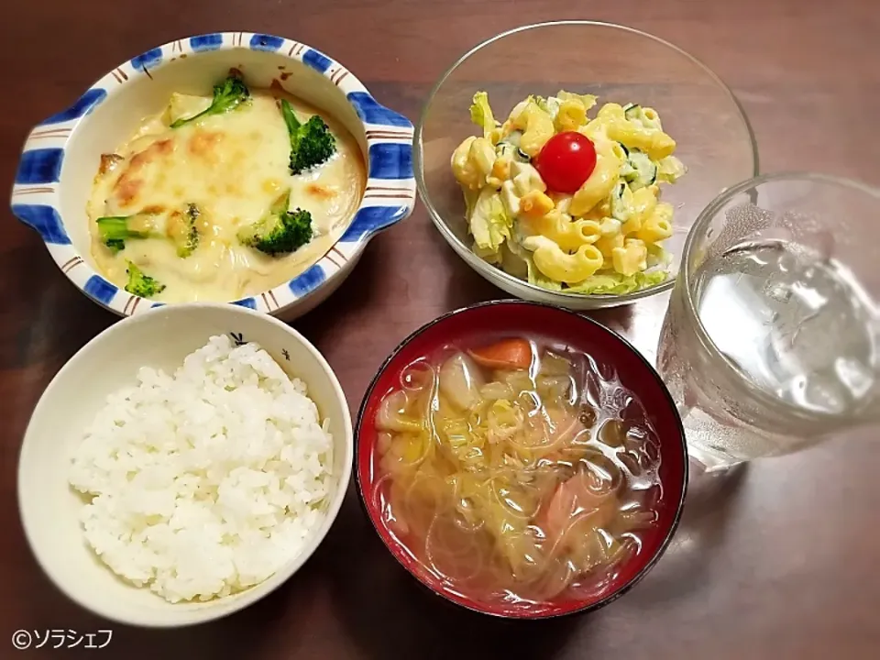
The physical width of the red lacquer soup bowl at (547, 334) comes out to 4.6 inches.
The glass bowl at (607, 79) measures 5.7 inches across.
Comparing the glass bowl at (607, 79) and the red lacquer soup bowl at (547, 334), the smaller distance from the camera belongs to the red lacquer soup bowl.
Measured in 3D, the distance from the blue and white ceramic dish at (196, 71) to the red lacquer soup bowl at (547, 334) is 7.9 inches.
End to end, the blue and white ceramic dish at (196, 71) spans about 6.4 inches.
